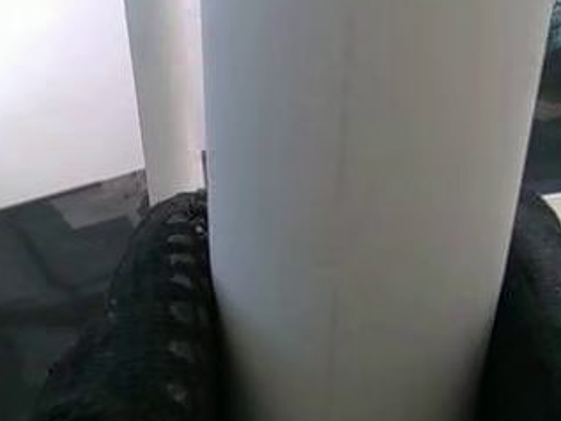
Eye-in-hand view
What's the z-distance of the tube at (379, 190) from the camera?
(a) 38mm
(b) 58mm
b
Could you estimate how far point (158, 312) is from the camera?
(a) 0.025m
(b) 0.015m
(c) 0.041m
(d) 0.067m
d
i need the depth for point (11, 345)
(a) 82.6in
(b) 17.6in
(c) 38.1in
b
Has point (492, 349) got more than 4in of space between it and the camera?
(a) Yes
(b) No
b
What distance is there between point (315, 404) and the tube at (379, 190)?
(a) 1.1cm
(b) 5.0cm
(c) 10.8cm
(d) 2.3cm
d
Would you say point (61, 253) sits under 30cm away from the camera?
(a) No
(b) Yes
a
